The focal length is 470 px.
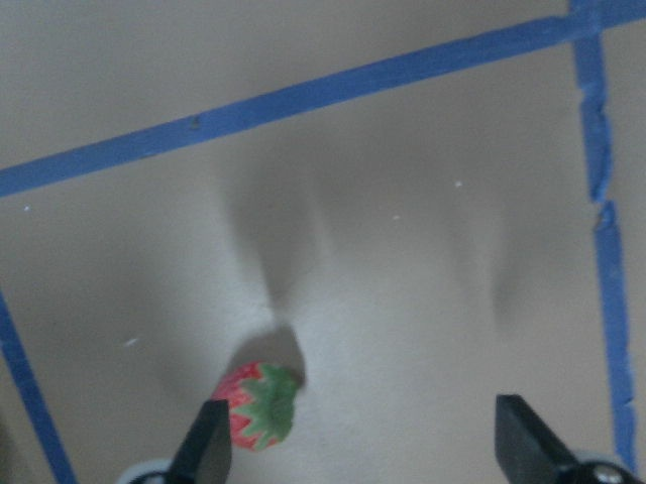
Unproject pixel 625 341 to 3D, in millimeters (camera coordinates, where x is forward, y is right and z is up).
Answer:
(183, 118, -38)

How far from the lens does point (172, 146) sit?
170mm

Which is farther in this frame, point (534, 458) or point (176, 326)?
point (176, 326)

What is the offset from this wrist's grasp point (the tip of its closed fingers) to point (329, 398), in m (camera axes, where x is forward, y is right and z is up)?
(0.032, -0.010, -0.006)

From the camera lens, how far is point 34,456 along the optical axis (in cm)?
20.2

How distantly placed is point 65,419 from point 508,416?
0.176m

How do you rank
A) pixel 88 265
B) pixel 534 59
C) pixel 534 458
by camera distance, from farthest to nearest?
pixel 88 265 > pixel 534 59 > pixel 534 458

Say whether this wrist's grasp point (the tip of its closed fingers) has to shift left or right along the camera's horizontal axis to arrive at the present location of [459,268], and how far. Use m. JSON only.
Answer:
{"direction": "right", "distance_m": 0.039}

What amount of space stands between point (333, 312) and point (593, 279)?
0.099 metres

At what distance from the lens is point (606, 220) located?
172mm

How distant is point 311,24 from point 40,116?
0.103 m

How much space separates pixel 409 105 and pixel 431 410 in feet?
0.398

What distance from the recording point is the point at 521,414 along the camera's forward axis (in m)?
0.132

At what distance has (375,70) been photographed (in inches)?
6.37

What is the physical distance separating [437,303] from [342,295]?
0.037 metres

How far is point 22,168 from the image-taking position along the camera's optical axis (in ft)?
0.569

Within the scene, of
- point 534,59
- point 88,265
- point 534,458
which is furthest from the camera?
point 88,265

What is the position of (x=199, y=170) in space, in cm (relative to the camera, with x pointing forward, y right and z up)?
(17.2, -4.6, 2.7)

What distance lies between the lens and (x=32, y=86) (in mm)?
166

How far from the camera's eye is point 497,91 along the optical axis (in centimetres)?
16.3

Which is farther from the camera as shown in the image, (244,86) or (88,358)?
(88,358)

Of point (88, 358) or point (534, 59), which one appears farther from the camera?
point (88, 358)

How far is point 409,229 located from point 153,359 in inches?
4.52

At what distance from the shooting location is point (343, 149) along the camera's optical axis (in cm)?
16.8

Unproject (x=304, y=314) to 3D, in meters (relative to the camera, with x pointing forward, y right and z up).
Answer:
(0.184, -0.008, -0.028)

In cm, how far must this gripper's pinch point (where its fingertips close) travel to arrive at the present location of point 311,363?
3.5

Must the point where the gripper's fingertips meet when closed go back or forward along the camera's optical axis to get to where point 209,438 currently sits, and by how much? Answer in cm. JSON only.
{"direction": "back", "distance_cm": 3.6}
